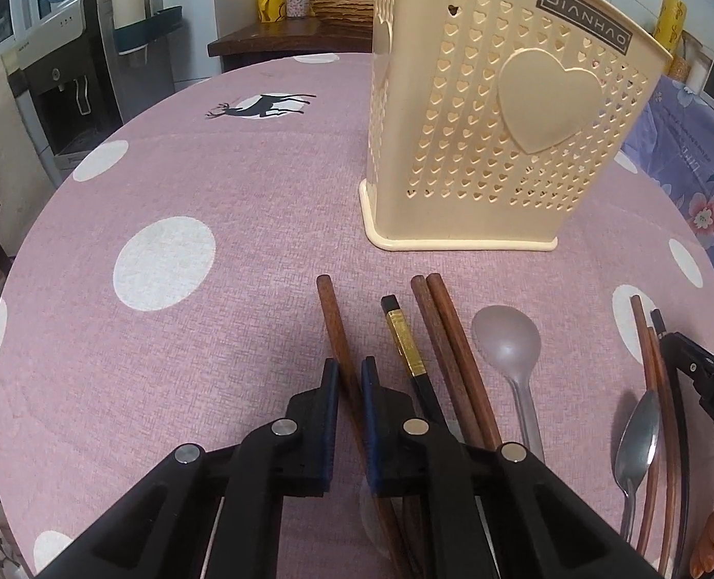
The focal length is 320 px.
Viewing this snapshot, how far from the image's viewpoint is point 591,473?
0.342 ft

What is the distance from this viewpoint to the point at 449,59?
3.30 inches

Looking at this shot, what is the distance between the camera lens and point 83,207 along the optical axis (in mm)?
181

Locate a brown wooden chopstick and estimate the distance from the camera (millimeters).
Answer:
[334, 322], 141 millimeters

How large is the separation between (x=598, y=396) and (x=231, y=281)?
8.17 inches

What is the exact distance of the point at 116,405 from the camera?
0.109 m

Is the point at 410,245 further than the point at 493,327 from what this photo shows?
Yes

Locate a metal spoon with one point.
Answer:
(635,436)

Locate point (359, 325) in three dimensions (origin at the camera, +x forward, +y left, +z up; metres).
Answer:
(0.145, -0.001, -0.017)

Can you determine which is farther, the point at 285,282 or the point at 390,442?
the point at 285,282

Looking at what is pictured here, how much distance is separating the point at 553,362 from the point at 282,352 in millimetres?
135

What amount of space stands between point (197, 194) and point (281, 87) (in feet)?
0.667

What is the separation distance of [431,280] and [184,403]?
13.0 centimetres

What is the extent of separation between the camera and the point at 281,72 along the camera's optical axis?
0.336 meters

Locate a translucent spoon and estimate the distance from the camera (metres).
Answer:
(506, 343), 0.140 metres

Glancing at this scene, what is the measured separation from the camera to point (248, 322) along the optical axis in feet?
0.463

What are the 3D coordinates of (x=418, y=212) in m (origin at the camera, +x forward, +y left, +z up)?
(0.152, -0.031, 0.038)

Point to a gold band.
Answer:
[402,343]

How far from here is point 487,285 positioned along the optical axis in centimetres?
16.3

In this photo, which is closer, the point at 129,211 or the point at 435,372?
the point at 435,372

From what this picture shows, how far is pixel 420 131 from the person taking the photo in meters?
0.112

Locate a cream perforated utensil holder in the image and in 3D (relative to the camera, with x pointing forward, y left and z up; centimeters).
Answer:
(492, 137), at (11.4, -5.8, 6.4)
